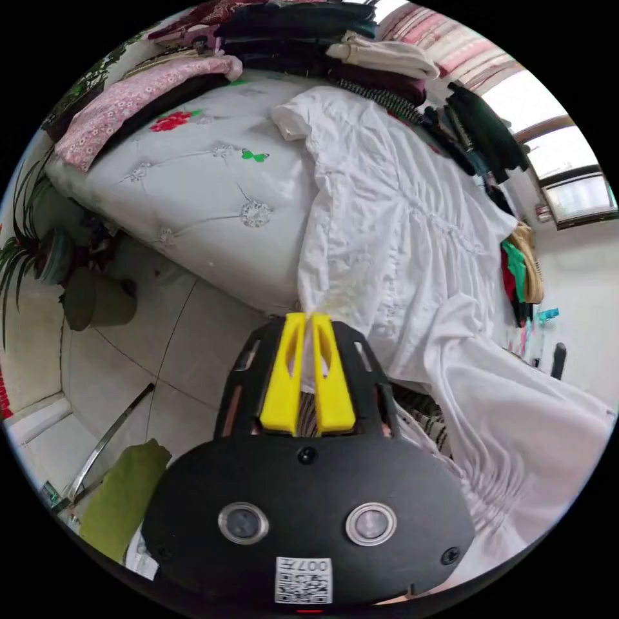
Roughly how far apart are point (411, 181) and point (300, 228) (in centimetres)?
26.5

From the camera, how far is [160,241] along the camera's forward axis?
0.177 m

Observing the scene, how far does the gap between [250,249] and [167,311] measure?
1.043 m

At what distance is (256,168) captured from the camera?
18.2 cm

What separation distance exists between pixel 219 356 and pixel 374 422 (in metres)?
1.086

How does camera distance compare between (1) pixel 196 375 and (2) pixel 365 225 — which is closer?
(2) pixel 365 225

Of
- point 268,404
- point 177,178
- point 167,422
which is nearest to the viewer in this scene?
point 268,404

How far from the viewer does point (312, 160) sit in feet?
0.654

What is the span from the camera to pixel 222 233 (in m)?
0.175

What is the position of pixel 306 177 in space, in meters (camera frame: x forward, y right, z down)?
(0.198, -0.009, -0.180)

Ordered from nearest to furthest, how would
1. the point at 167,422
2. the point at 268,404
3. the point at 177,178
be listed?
the point at 268,404, the point at 177,178, the point at 167,422

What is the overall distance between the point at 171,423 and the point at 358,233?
139.7 centimetres

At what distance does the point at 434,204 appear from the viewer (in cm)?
27.2

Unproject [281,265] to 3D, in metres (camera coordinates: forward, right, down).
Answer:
(0.188, -0.034, -0.053)

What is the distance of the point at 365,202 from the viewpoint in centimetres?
21.0

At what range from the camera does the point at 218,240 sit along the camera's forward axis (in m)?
0.177

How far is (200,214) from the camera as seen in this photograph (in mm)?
166

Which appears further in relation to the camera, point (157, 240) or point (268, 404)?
point (157, 240)

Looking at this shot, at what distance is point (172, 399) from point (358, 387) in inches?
50.22

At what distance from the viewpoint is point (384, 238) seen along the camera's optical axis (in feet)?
0.696

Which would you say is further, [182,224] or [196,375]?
[196,375]

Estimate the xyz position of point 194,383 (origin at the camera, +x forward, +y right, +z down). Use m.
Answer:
(0.907, -0.713, 0.412)

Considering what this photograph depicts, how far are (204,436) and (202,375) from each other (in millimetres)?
442
